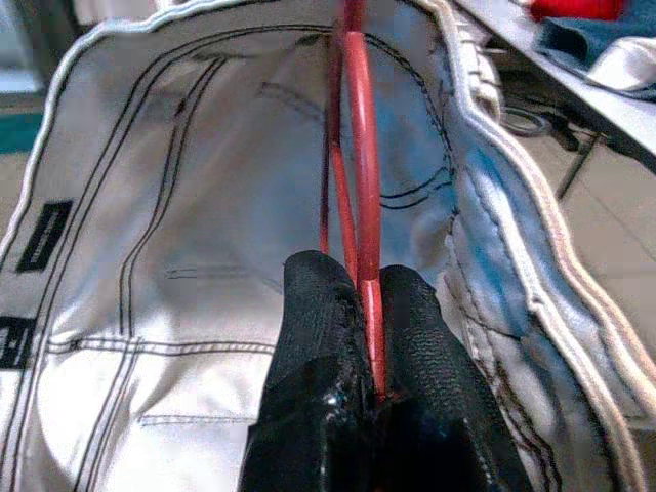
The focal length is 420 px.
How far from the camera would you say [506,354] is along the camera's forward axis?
94 mm

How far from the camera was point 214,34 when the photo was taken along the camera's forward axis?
131 mm

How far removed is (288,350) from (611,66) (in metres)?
0.64

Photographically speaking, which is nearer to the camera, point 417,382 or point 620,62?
point 417,382

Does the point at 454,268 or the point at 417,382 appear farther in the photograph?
the point at 454,268

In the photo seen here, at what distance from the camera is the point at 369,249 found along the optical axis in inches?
3.09

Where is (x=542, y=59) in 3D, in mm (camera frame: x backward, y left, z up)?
(-620, -325, 278)

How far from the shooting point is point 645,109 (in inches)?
19.82

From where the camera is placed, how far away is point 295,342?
64mm

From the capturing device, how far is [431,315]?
0.07 metres

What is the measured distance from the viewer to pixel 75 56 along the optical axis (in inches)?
5.10

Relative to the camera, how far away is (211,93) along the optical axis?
0.15 m

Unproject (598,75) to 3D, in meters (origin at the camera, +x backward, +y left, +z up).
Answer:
(-0.535, -0.352, 0.220)

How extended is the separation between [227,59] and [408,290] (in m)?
0.11

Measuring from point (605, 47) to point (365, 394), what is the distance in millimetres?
675

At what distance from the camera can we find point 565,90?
1.833ft

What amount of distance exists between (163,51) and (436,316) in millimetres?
120

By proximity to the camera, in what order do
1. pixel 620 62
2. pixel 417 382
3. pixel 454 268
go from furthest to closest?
pixel 620 62 → pixel 454 268 → pixel 417 382

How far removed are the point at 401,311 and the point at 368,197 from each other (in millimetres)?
22

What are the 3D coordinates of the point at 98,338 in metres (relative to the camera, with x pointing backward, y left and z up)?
(-0.196, 0.108, -0.045)

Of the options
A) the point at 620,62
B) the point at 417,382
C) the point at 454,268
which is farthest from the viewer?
the point at 620,62

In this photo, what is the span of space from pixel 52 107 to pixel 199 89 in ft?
0.16
